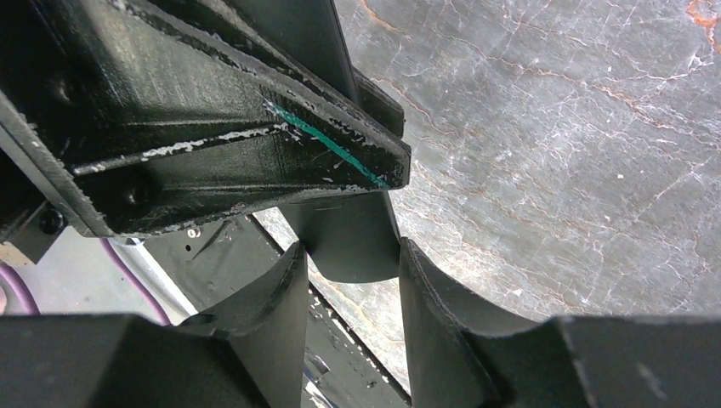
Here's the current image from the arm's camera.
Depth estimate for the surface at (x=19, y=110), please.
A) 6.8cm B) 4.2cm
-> A
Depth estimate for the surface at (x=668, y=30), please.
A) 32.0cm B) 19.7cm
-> B
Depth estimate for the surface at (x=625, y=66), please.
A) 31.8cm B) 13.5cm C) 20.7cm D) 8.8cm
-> C
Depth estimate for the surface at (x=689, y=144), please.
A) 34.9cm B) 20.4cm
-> B
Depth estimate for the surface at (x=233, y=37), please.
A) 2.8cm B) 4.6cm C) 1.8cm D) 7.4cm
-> D
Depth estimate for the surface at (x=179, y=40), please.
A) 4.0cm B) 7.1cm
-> B
